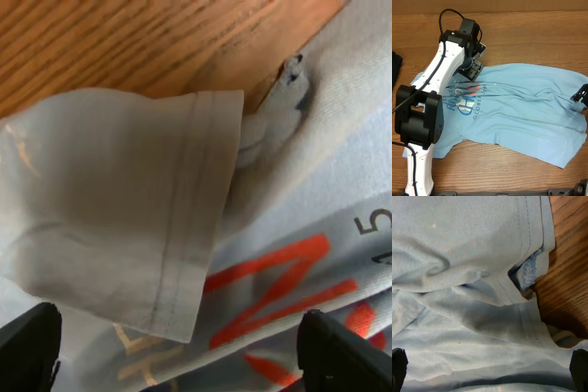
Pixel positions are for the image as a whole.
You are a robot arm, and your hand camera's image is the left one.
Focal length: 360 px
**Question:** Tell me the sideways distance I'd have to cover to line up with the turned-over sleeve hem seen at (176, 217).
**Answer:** 0.2 cm left

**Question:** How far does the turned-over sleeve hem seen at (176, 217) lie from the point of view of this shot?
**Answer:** Approx. 12.7 cm

